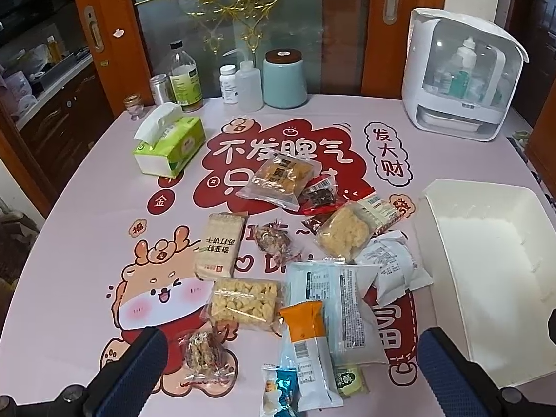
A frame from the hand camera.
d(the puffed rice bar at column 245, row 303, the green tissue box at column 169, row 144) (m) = 0.345
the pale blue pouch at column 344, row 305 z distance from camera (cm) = 35.8
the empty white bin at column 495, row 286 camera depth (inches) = 15.6
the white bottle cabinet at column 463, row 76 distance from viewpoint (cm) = 51.5
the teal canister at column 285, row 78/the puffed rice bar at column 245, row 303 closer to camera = puffed rice bar
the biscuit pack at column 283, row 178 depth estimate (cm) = 48.4
